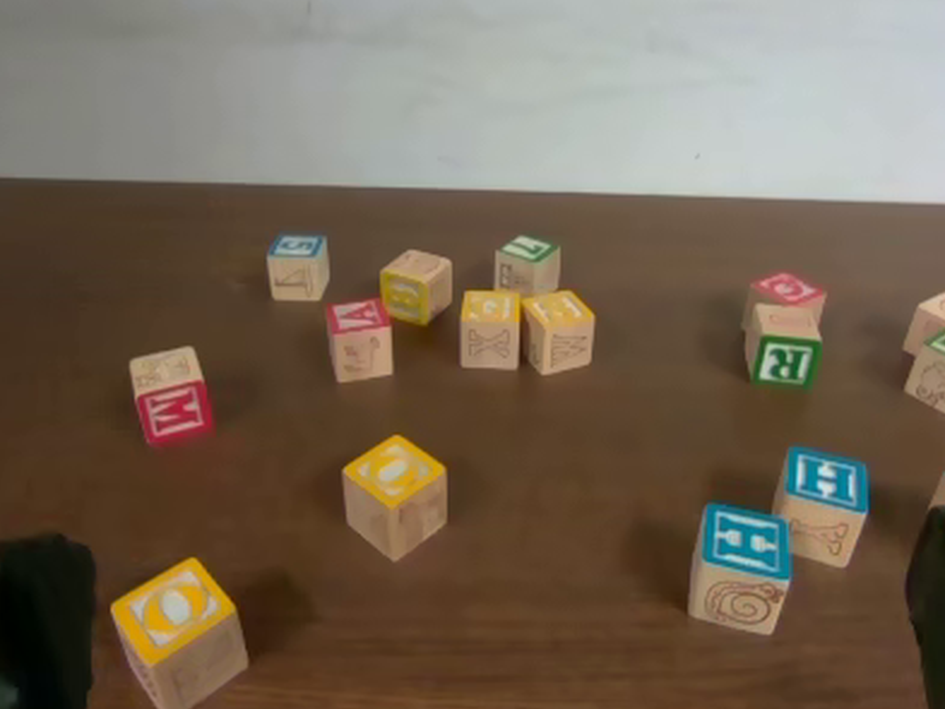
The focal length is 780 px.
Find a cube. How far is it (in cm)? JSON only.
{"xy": [741, 561], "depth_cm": 27.0}
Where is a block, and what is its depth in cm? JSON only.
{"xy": [174, 616], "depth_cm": 24.9}
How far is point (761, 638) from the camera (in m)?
0.279
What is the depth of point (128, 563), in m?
0.305
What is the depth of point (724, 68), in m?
0.570
